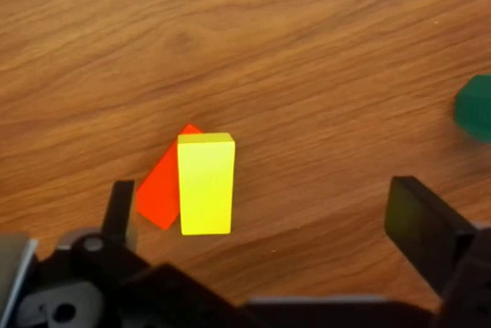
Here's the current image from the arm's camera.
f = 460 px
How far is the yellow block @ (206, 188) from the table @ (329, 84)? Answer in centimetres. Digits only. 10.1
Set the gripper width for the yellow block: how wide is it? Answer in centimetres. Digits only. 2.9
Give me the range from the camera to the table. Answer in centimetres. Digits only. 28.1
